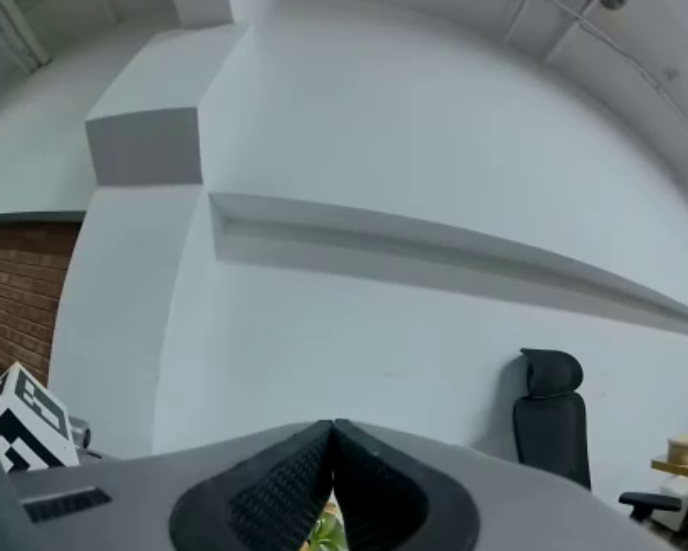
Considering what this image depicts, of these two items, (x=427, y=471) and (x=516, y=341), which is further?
(x=516, y=341)

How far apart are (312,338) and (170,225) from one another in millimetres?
511

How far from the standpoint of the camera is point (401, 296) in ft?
2.659

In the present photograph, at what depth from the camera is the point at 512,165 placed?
0.855 meters

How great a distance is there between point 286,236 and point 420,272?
463 mm

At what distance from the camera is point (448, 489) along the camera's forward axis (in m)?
0.053

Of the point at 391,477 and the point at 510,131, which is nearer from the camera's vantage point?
the point at 391,477

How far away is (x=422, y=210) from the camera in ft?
2.375

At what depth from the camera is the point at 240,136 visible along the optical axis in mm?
723

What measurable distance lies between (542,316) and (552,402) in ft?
1.137

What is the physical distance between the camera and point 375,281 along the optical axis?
0.812m

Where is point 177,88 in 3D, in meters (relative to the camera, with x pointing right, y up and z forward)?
(-0.449, 0.527, 0.539)

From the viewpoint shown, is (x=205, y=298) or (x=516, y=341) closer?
(x=205, y=298)

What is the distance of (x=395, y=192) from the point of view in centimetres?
73.0

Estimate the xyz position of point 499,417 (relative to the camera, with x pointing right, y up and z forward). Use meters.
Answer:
(0.556, -0.490, 0.740)

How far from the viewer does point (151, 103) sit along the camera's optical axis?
0.515 meters

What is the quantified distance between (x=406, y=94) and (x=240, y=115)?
62.4cm

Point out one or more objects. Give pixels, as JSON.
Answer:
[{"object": "potted flower", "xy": [323, 538]}]
